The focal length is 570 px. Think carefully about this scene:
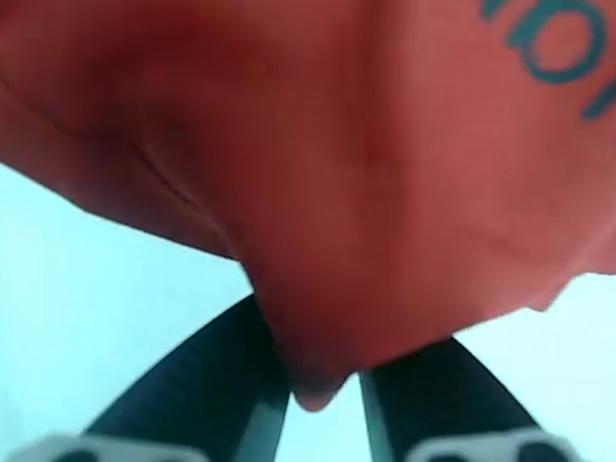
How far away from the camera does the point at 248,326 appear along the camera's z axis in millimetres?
114

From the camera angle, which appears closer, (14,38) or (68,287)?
(14,38)

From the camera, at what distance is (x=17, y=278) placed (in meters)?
0.159

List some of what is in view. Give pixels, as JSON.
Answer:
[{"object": "red shirt", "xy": [357, 112]}]

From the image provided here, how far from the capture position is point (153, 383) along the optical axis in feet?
0.315

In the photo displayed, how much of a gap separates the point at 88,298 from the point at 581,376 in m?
0.132

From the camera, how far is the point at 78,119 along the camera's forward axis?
0.396 feet

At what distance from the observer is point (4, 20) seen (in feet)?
0.365

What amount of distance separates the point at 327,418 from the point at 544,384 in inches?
2.45

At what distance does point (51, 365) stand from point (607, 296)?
0.507 feet

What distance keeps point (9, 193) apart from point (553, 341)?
13.9 cm

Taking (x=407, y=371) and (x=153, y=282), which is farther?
(x=153, y=282)

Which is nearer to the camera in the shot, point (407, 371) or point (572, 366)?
point (407, 371)

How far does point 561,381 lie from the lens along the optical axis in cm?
15.1

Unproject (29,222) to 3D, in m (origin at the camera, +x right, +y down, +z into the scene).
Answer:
(-0.069, -0.002, 0.147)

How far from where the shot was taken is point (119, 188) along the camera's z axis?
12.7 centimetres

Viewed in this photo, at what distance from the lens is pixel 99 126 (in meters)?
0.121

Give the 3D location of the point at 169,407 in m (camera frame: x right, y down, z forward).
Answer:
(-0.021, 0.027, 0.090)
